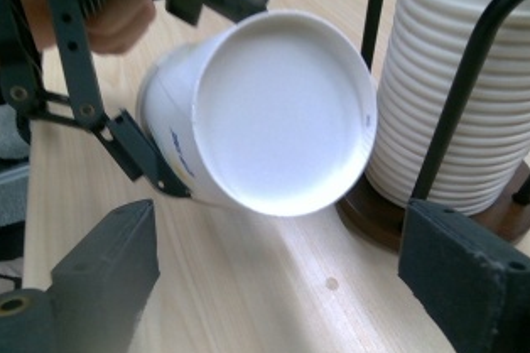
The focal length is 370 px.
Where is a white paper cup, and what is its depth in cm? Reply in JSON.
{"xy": [257, 108], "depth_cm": 9.5}
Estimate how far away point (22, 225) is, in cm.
40.9
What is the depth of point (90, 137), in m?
0.263
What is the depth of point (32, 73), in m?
0.123
